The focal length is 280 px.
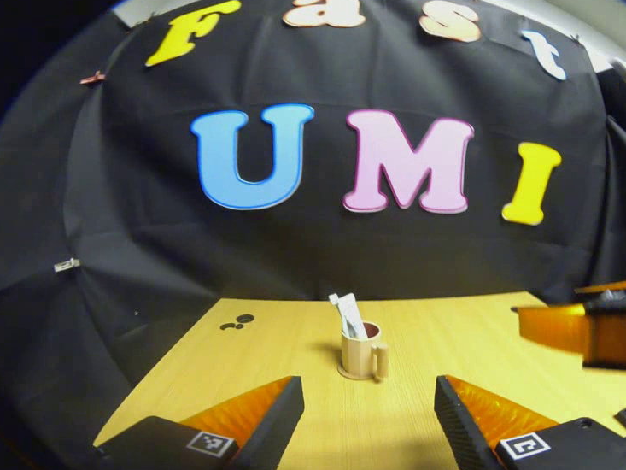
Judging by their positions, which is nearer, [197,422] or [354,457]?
[197,422]

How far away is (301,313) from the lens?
730 millimetres

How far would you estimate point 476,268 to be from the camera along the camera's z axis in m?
0.726

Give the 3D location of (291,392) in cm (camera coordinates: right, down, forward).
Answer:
(-1.6, 9.3, 12.3)

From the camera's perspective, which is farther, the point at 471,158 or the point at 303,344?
the point at 471,158

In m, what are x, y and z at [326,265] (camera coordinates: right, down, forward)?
(0.037, 0.096, 0.765)

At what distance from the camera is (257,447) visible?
0.071 m

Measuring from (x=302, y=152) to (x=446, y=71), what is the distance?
506mm

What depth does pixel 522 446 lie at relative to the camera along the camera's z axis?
0.041m

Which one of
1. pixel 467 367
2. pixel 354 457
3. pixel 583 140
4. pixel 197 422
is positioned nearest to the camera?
pixel 197 422

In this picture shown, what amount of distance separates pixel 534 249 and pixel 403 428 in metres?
0.776

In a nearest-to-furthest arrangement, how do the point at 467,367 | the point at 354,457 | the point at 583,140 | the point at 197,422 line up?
the point at 197,422, the point at 354,457, the point at 467,367, the point at 583,140

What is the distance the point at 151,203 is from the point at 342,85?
2.107ft

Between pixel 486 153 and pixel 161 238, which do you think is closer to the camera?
pixel 486 153

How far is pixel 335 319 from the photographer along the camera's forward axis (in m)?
0.689

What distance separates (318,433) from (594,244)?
1.145m

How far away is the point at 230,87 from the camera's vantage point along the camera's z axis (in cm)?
63.9

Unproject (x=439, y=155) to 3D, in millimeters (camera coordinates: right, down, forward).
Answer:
(333, -259, 666)

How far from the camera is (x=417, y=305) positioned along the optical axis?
0.725 m

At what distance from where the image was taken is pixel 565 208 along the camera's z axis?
63.4 cm

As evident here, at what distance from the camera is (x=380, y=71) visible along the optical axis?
618 millimetres

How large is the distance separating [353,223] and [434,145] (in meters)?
0.333

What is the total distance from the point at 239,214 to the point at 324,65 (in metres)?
0.520
